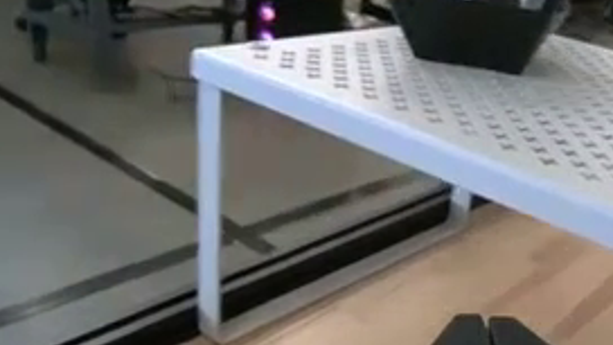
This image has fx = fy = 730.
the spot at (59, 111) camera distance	3168 millimeters
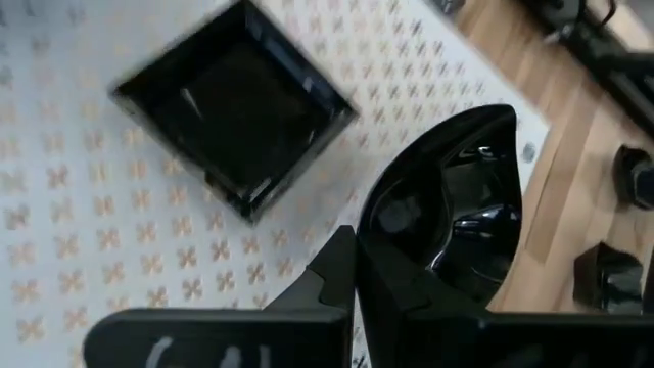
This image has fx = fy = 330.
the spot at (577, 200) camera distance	436 millimeters
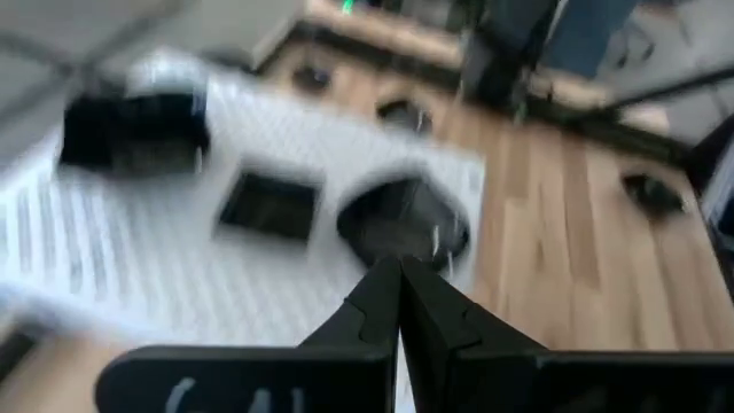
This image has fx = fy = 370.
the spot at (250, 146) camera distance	295 millimeters
